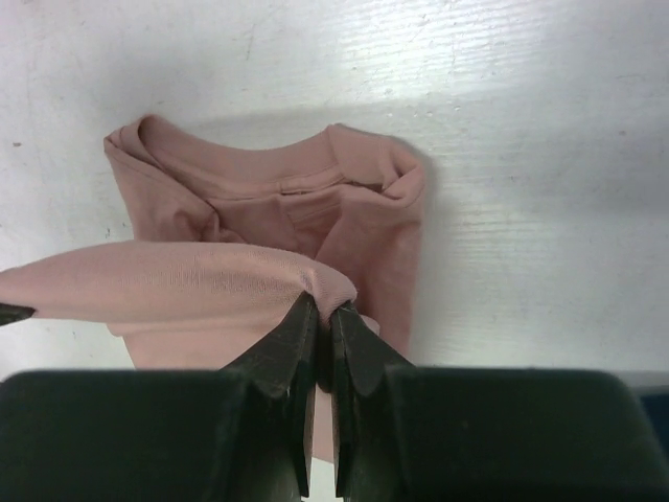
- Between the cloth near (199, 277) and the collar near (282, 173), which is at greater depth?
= collar
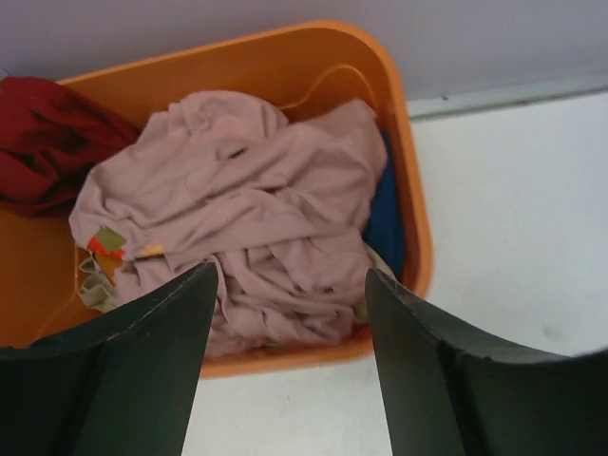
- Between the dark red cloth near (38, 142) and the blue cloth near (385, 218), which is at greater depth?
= dark red cloth
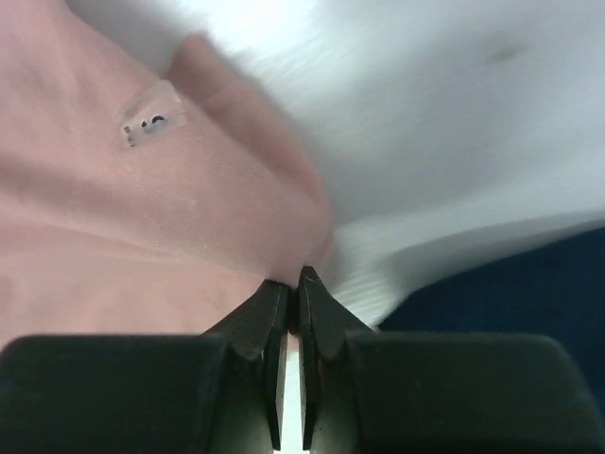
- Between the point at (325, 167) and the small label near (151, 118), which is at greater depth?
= point at (325, 167)
